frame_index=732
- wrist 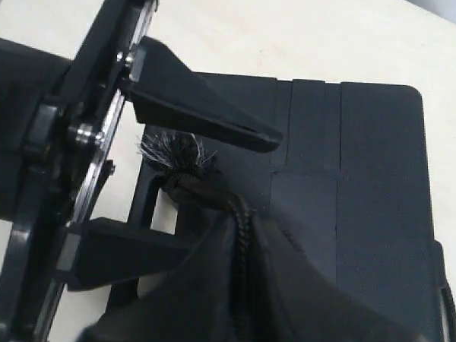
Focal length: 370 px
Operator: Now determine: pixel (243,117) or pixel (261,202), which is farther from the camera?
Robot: pixel (261,202)
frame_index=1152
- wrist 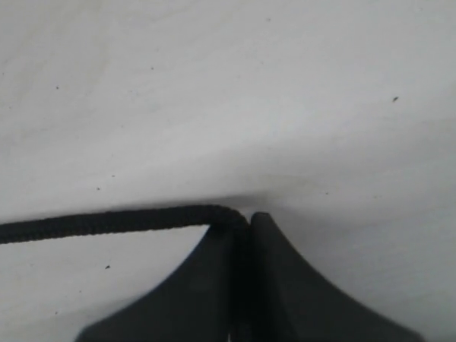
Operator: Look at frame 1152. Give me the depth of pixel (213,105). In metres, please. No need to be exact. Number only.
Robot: 0.14
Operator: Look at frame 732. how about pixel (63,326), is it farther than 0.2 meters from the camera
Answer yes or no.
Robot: Yes
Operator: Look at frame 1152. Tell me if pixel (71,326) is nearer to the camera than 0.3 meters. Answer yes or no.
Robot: Yes
